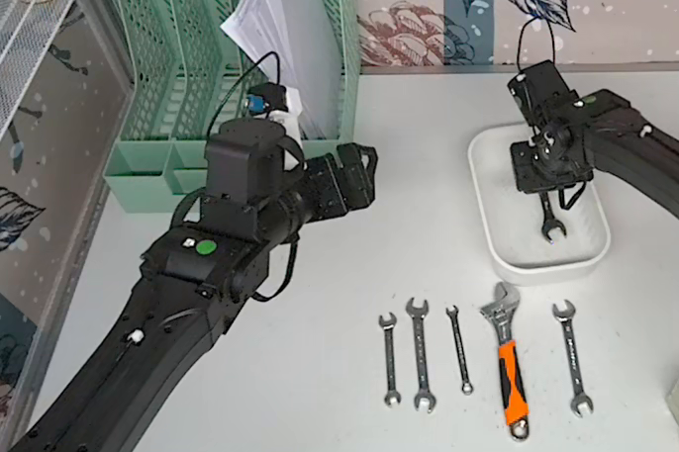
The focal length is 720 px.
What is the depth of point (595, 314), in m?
0.953
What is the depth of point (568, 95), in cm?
84.7
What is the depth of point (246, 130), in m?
0.623
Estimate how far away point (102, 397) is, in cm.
46.6
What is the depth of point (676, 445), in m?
0.842
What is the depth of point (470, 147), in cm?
105.0
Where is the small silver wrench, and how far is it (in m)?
(392, 399), 0.875 m
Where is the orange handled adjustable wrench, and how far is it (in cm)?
(517, 416), 85.7 cm
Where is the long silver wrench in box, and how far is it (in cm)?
(581, 400), 87.3 cm
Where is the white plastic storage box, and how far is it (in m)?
(514, 227), 1.020 m
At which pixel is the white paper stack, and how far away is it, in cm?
(286, 15), 95.2 cm
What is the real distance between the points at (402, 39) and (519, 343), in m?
0.564
